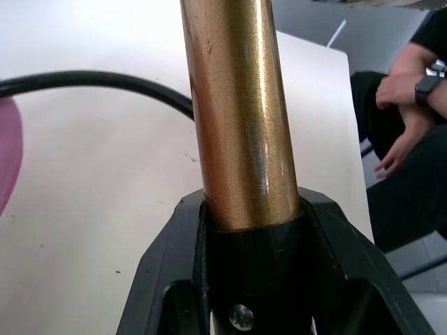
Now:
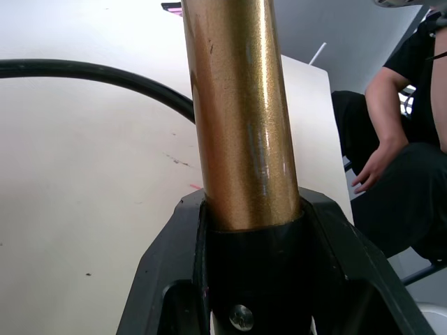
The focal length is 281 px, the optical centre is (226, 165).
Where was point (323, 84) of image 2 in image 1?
[341, 67]
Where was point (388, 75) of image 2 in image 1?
[415, 50]
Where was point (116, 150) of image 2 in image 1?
[136, 152]
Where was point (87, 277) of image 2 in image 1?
[117, 274]
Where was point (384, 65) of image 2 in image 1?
[410, 41]
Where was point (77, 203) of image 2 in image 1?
[105, 205]
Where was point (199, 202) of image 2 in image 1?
on the gripper
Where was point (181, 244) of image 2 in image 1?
on the gripper
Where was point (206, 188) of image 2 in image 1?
on the gripper
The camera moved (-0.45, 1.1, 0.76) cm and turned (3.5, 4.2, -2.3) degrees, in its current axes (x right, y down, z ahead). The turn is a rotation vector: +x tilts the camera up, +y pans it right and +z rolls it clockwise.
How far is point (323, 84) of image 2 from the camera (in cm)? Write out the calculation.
In image 1: (341, 67)
Lens distortion: small
Without the rotation = (341, 67) rotated by (-3.5, -4.2, 2.3) degrees = (319, 92)
Disparity in y = 92 - 84 = 8 px, too small to triangulate
Depth ≈ 58.8 cm
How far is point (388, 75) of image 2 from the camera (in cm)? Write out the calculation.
In image 1: (415, 50)
Lens distortion: small
Without the rotation = (415, 50) rotated by (-3.5, -4.2, 2.3) degrees = (387, 81)
Disparity in y = 81 - 75 = 6 px, too small to triangulate
Depth ≈ 83.1 cm
